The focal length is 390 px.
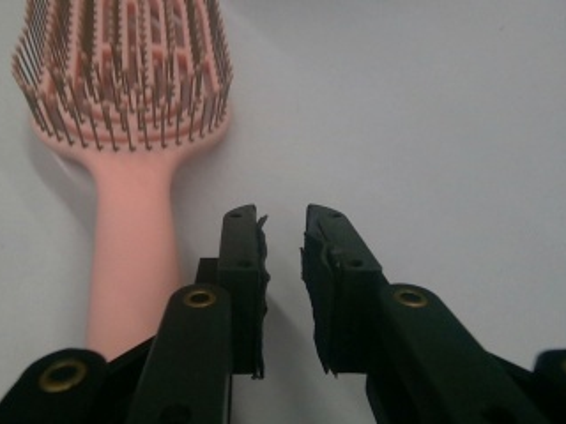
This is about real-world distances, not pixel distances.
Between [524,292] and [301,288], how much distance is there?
0.09 meters

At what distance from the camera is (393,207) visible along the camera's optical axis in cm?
15.8

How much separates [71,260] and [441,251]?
13.3 centimetres

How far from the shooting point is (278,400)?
0.11 metres

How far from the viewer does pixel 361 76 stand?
19.7 cm

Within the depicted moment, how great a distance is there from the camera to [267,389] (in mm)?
113

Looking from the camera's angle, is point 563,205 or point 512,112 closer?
point 563,205

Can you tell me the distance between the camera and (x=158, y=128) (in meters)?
0.13

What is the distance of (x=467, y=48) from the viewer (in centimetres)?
23.2

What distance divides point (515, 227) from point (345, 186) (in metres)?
0.07

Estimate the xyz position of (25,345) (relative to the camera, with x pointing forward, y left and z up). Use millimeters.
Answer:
(102, 73, -38)

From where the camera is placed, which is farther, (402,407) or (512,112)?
(512,112)

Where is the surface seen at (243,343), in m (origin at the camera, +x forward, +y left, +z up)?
(0.073, 0.008, -0.025)

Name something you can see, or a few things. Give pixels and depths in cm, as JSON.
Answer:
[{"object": "hairbrush", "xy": [131, 133], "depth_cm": 12.4}]

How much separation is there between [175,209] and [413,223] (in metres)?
0.09

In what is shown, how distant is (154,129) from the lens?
127 millimetres

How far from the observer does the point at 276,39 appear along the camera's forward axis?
19.7cm

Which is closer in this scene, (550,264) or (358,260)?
(358,260)
